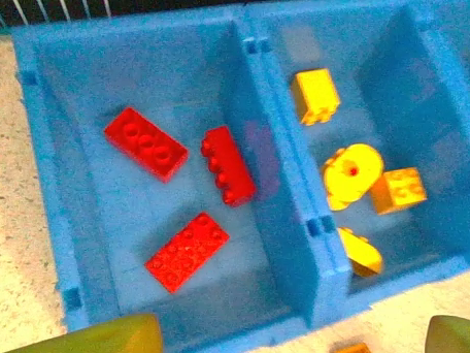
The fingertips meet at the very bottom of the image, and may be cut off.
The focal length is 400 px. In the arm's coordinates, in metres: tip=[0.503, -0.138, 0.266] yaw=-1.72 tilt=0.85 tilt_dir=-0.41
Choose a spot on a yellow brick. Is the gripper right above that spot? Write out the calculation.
Yellow brick: pixel (312, 87)
Where the gripper would land: (206, 330)
Offset right in the picture ~ 0.081 m
Offset up in the picture ~ 0.220 m
Picture right, in the arm's axes = (cos(yaw), sin(yaw)) = (cos(-1.72), sin(-1.72)) = (-0.149, -0.989)
Picture up, in the arm's axes = (-sin(yaw), cos(yaw)) = (0.989, -0.149)
Move = offset right * picture right + offset up * picture up = 0.081 * (-0.149, -0.989) + 0.220 * (0.989, -0.149) = (0.206, -0.113) m
New position = tip + move = (0.503, -0.138) + (0.206, -0.113) = (0.709, -0.251) m
Distance to move = sqrt(0.206**2 + (-0.113)**2) = 0.235 m
Lined up (within 0.02 m)? 0.235 >= 0.02, so no
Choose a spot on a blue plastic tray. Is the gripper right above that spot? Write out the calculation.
Blue plastic tray: pixel (406, 55)
Where the gripper would land: (206, 330)
Offset right in the picture ~ 0.151 m
Offset up in the picture ~ 0.232 m
Picture right, in the arm's axes = (cos(yaw), sin(yaw)) = (cos(-1.72), sin(-1.72)) = (-0.149, -0.989)
Picture up, in the arm's axes = (-sin(yaw), cos(yaw)) = (0.989, -0.149)
Move = offset right * picture right + offset up * picture up = 0.151 * (-0.149, -0.989) + 0.232 * (0.989, -0.149) = (0.207, -0.184) m
New position = tip + move = (0.503, -0.138) + (0.207, -0.184) = (0.710, -0.322) m
Distance to move = sqrt(0.207**2 + (-0.184)**2) = 0.277 m
Lined up (within 0.02 m)? 0.277 >= 0.02, so no
